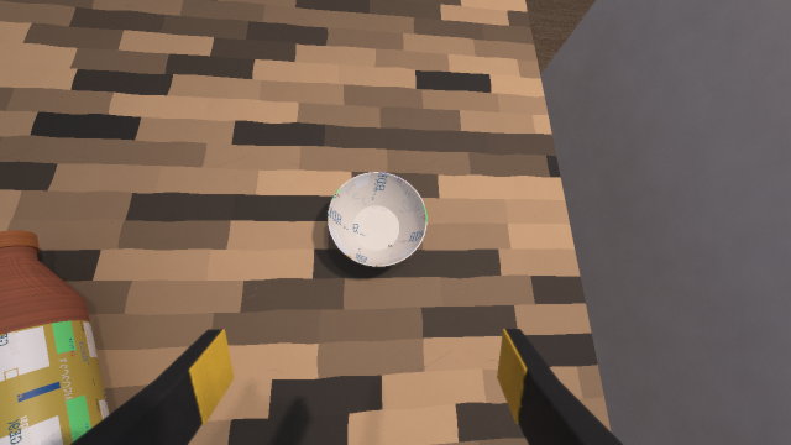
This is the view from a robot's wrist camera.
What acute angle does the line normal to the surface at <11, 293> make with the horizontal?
45°
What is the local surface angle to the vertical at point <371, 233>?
90°
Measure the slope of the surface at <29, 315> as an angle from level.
47°
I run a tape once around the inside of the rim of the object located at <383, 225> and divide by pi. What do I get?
3.5 in
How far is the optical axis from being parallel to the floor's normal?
18°
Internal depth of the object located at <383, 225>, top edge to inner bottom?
1.4 in
